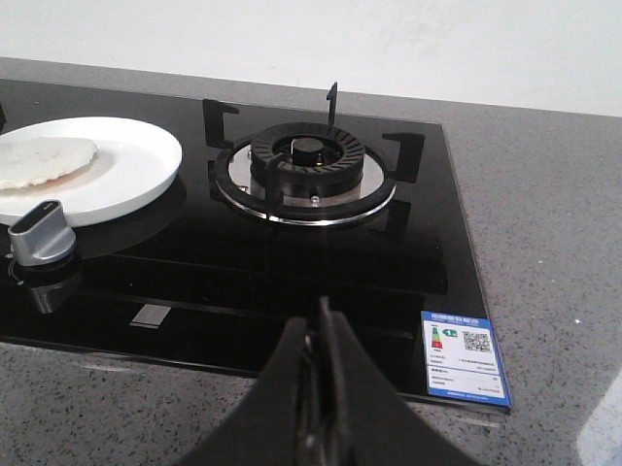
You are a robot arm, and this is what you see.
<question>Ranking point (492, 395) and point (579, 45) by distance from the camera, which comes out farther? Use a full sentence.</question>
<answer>Between point (579, 45) and point (492, 395), the one that lies farther from the camera is point (579, 45).</answer>
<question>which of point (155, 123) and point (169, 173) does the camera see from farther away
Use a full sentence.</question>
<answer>Between point (155, 123) and point (169, 173), the one lying at greater depth is point (155, 123).</answer>
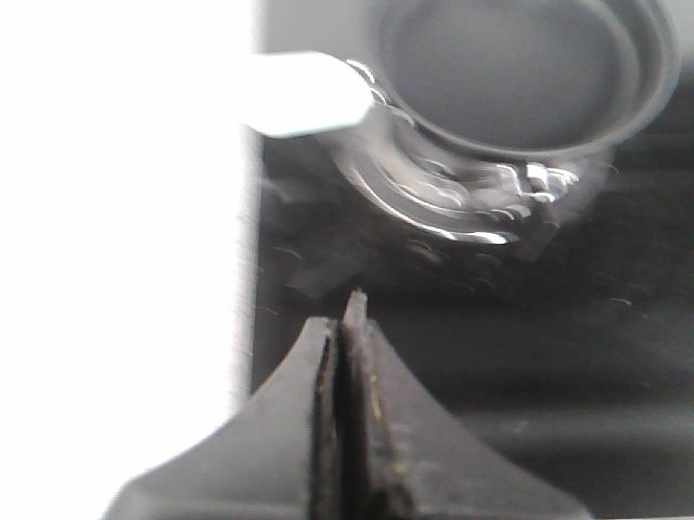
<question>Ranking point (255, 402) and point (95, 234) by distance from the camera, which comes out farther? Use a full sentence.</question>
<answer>Between point (95, 234) and point (255, 402), the one that lies farther from the camera is point (95, 234).</answer>
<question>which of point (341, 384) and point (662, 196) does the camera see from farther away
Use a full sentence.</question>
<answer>Between point (341, 384) and point (662, 196), the one lying at greater depth is point (662, 196).</answer>
